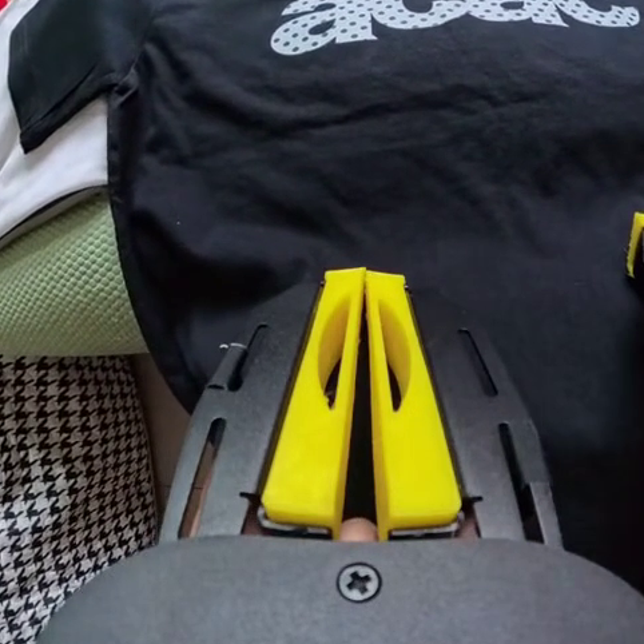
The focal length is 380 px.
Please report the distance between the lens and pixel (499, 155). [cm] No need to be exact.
19
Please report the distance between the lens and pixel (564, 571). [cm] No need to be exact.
4
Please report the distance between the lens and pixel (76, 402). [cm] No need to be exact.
55
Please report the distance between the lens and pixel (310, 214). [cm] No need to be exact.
22
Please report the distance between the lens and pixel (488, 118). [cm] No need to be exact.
20
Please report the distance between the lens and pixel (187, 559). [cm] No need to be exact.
5
